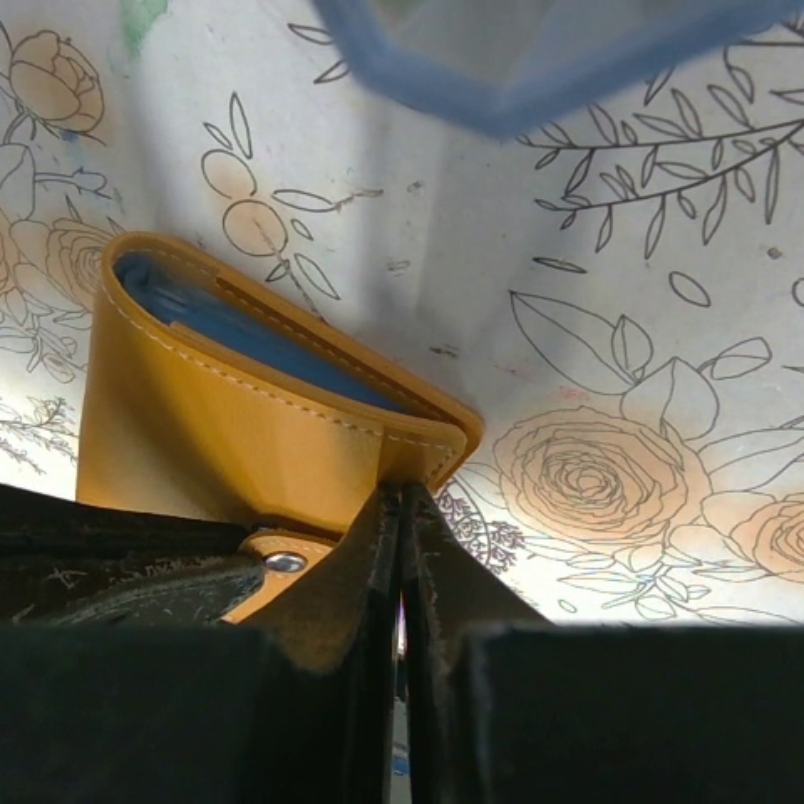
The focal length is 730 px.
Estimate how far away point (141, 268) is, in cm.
13.0
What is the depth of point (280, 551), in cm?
15.7
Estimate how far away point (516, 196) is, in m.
0.104
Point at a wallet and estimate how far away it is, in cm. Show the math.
Pixel: (253, 419)
Endpoints: (91, 359), (455, 467)
Apparent size = sqrt((455 - 91)**2 + (467 - 359)**2) = 380 px
Real size ~ 7.5 cm
Distance = focal length * real size / apparent size = 730 * 7.5 / 380 = 14.4 cm
